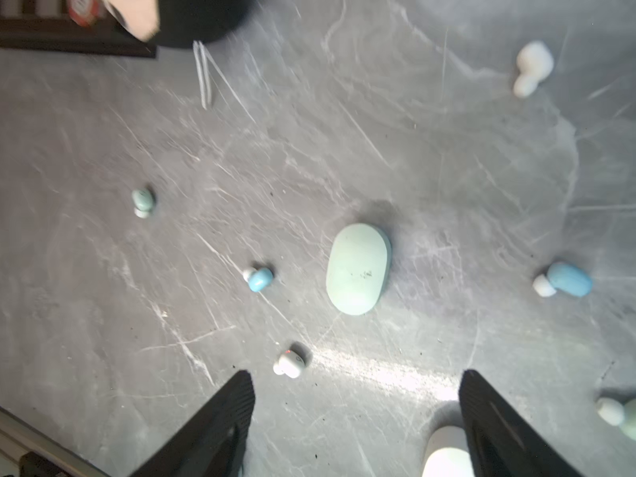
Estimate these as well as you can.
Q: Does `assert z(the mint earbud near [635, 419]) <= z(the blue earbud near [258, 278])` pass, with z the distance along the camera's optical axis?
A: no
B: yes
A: B
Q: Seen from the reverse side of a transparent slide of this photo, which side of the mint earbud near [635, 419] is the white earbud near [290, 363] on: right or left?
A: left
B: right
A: B
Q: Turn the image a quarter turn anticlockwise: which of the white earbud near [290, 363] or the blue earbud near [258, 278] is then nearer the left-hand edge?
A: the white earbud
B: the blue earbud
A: B
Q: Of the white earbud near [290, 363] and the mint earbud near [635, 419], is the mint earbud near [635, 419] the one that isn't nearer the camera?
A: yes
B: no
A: B
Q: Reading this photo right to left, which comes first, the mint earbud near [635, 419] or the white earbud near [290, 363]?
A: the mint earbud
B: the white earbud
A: A
